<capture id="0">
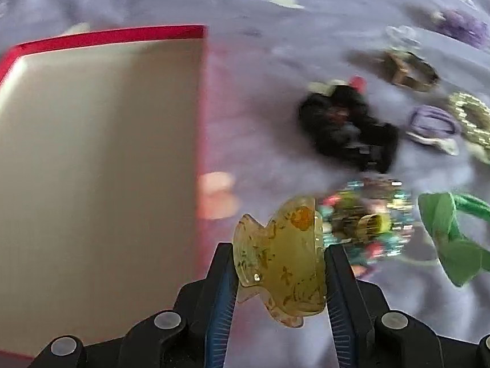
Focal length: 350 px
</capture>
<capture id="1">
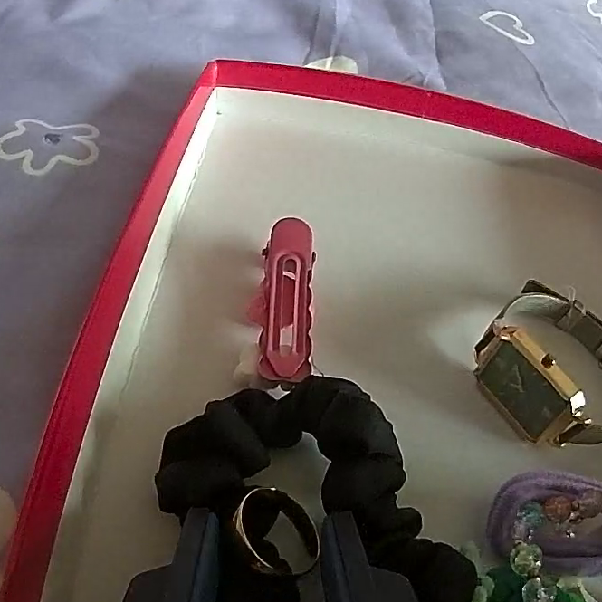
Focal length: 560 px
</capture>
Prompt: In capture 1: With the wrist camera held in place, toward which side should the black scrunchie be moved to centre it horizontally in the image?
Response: right

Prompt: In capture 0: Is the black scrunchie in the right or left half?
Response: right

